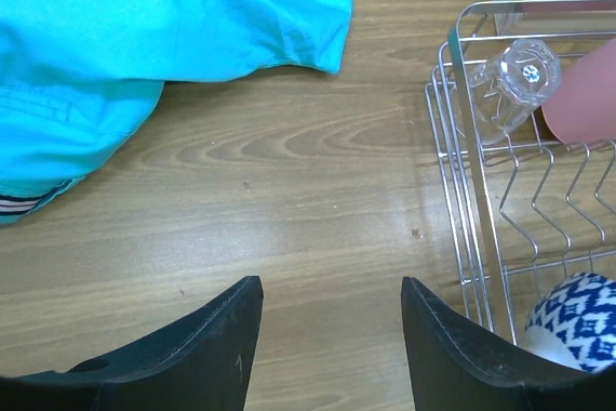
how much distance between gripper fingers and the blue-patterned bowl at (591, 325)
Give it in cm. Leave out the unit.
18.9
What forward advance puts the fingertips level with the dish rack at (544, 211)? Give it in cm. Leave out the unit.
19.5
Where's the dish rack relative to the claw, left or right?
right
